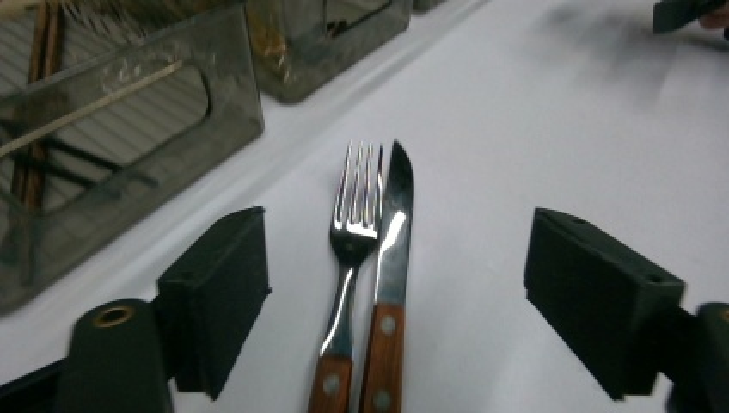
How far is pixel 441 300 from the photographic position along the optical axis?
164 millimetres

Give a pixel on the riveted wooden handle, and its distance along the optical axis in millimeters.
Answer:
(385, 350), 140 millimeters

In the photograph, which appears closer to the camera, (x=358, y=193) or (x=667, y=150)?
(x=358, y=193)

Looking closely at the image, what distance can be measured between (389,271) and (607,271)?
0.104 m

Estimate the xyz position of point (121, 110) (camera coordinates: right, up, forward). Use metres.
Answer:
(-0.147, 0.058, 0.223)

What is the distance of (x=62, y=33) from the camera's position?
27.1 centimetres

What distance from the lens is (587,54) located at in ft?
1.016

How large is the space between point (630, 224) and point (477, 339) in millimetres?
115

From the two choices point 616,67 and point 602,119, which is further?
point 616,67

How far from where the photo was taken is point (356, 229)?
181 mm

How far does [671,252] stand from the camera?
18.8 centimetres

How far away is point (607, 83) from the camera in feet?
0.928

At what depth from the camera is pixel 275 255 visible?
0.172 m

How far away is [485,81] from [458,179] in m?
0.106

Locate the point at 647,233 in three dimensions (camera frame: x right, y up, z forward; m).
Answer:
(0.149, -0.014, 0.195)

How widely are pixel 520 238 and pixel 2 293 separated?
220 millimetres

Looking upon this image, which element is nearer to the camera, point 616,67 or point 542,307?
point 542,307

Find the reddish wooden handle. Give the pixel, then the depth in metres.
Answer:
(332,384), 0.131 metres

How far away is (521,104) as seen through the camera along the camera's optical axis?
259 mm
